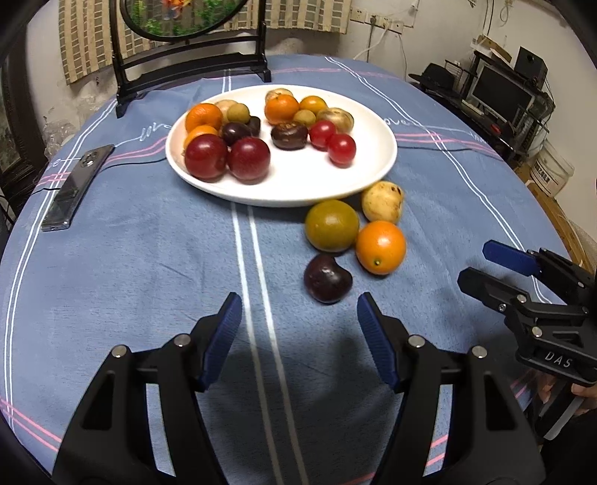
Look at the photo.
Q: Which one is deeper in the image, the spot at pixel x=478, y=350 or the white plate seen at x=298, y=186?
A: The white plate seen at x=298, y=186.
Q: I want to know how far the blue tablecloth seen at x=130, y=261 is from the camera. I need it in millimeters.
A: 152 millimeters.
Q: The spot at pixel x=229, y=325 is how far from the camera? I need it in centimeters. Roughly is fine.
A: 10 centimeters.
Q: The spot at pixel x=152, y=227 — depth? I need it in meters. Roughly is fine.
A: 0.17 meters.
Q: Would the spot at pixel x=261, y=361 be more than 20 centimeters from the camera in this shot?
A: No.
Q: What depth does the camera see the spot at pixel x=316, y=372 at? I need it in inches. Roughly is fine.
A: 5 inches.
